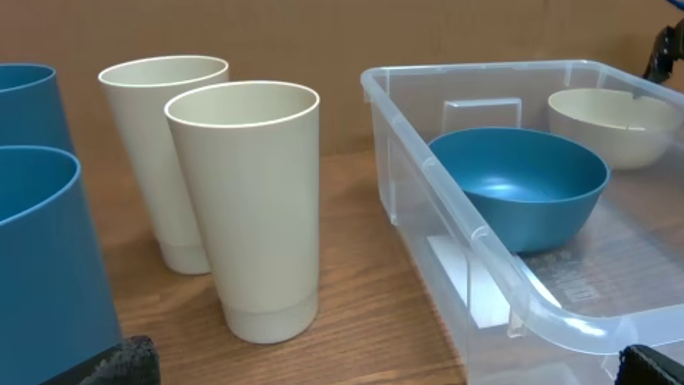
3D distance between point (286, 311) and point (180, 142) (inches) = 5
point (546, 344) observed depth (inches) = 6
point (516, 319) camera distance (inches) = 7
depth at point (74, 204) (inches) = 8
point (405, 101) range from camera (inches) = 19
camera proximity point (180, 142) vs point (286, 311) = point (180, 142)
